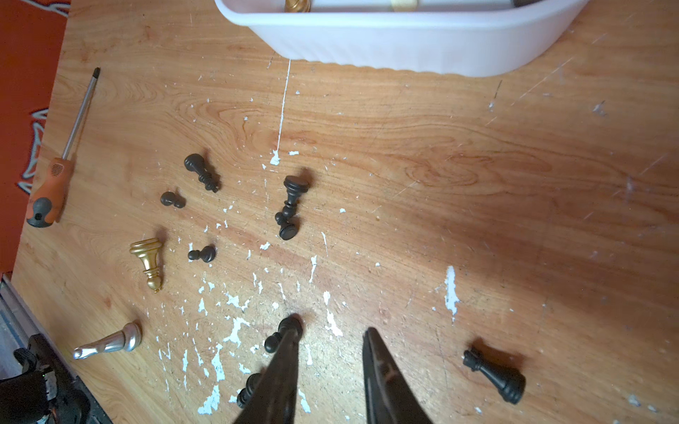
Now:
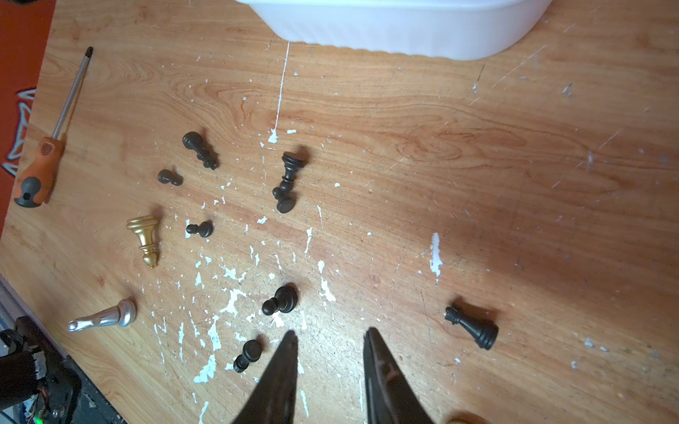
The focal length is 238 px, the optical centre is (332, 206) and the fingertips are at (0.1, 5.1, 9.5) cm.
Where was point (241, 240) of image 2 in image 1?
[244, 266]
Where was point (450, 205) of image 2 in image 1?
[466, 236]
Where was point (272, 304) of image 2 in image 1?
[276, 340]
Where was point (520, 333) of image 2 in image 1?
[551, 383]
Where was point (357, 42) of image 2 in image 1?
[360, 60]
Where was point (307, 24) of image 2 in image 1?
[306, 42]
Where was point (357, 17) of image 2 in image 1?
[360, 36]
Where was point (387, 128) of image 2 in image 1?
[395, 150]
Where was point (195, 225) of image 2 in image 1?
[197, 250]
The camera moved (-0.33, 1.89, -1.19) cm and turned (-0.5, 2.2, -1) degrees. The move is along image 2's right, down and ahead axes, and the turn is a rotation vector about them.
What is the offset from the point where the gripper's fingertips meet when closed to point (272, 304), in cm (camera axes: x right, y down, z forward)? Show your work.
In image 1: (276, 340)
Lens distortion: small
Without the rotation = (276, 340) rotated by (0.5, -2.2, 1) degrees = (264, 338)
Parallax in y = 338 − 304 = 34 px
Pixels from centre = 338 − 206 = 132 px
Depth = (focal length × move down − pixels from centre × move ahead) ÷ parallax = (238 × 1.89 − 132 × (-1.19)) ÷ 34 = (449.82 − (-157.08)) ÷ 34 = 606.9 ÷ 34 = 17.8 cm
Right of the camera ≈ -4.5 cm
Down from the camera ≈ 6.9 cm
From the fingertips = (right, down, depth) − fingertips = (-4.5, 6.9, 17.8) − (0.1, 5.1, 9.5) = (-4.6, 1.8, 8.3) cm
Would closing now pinch that exact spot? no
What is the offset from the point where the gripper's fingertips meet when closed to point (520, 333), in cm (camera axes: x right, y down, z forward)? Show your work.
In image 1: (551, 383)
Lens distortion: small
Without the rotation = (551, 383) rotated by (0.5, -2.2, 1) degrees = (530, 378)
Parallax in y = 378 − 333 = 45 px
Pixels from centre = 378 − 206 = 172 px
Depth = (focal length × move down − pixels from centre × move ahead) ÷ parallax = (238 × 1.89 − 172 × (-1.19)) ÷ 45 = (449.82 − (-204.68)) ÷ 45 = 654.5 ÷ 45 = 14.5 cm
Right of the camera ≈ 11.5 cm
Down from the camera ≈ 7.2 cm
From the fingertips = (right, down, depth) − fingertips = (11.5, 7.2, 14.5) − (0.1, 5.1, 9.5) = (11.4, 2.1, 5.0) cm
Would closing now pinch that exact spot? no
